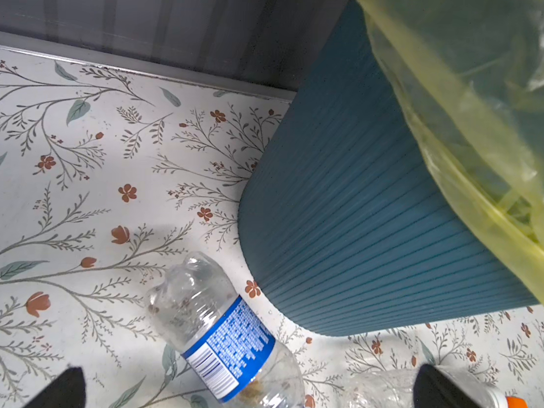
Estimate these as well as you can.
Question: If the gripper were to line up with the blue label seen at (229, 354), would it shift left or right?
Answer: left

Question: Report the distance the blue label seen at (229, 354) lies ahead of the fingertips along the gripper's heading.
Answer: around 92 mm

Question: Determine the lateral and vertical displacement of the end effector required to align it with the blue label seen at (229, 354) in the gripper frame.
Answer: left 11 mm / down 99 mm

